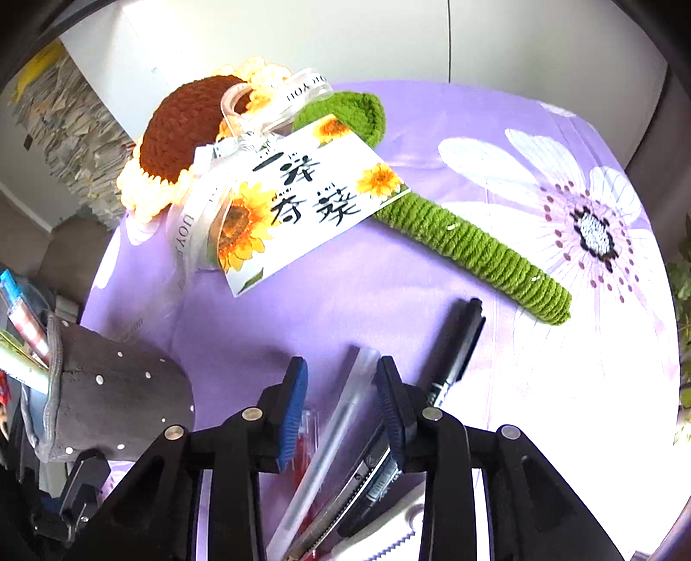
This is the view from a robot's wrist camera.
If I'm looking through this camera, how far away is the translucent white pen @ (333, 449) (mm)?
109mm
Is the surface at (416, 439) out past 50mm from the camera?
Yes
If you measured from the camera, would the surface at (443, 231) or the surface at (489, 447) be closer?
The surface at (489, 447)
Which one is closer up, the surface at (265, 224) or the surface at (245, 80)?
The surface at (265, 224)
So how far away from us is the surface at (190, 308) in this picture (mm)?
160mm
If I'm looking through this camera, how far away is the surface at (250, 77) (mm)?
182mm
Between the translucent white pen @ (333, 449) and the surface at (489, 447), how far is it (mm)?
71mm
